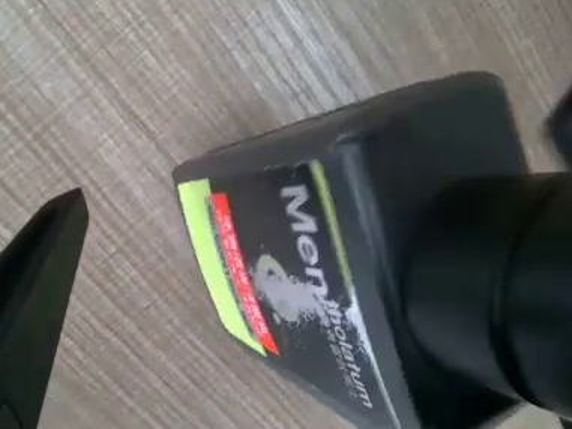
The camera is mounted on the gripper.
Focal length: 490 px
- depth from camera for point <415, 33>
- The depth is 18.3 cm.
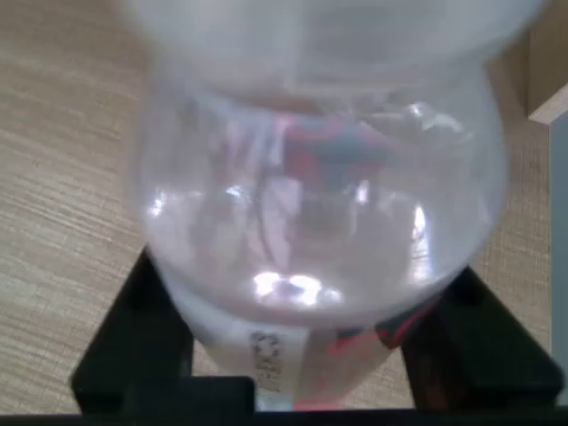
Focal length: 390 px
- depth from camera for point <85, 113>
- The depth is 24.4 cm.
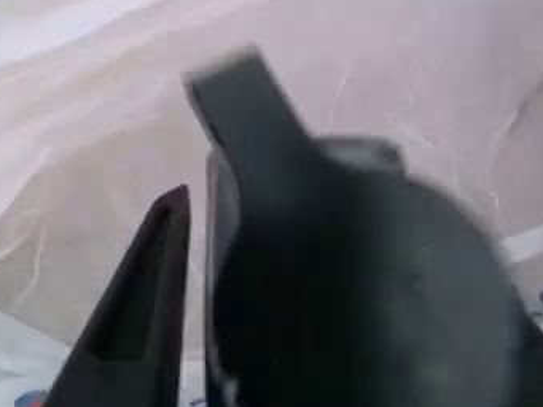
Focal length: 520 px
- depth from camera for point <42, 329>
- The depth is 18.8 cm.
